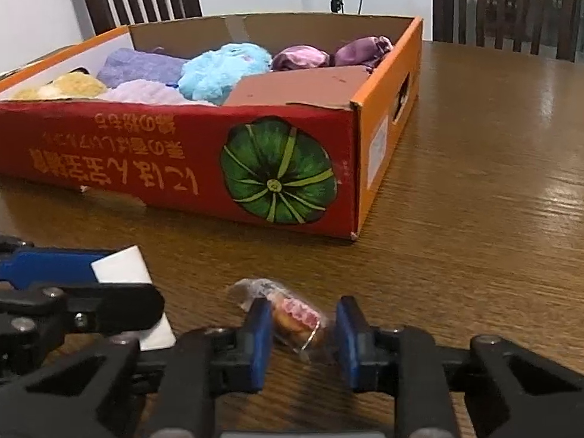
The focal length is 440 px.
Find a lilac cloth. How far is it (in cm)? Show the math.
Pixel: (297, 57)
Edge pixels: (272, 59), (329, 54)
Span in pixels = √((329 − 272)² + (59 − 54)²) = 57 px
True span ≈ 4.7 cm
Depth = focal length × true span / span in pixels = 440 × 4.7 / 57 = 36.3 cm
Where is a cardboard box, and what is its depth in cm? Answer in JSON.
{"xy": [297, 149], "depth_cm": 19.2}
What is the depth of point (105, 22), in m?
0.826
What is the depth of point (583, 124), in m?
0.314
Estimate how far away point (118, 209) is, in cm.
25.7
